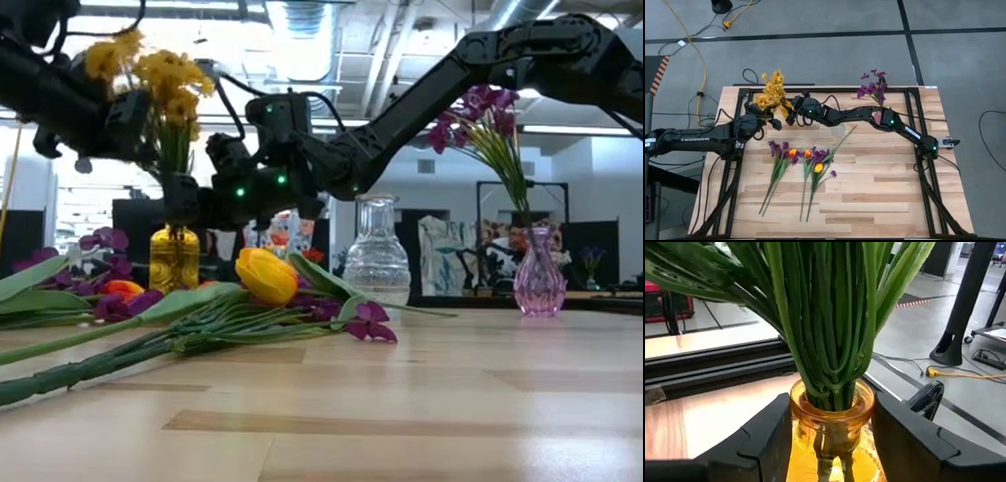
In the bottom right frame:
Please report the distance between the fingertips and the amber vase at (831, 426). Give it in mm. It measures 19mm.
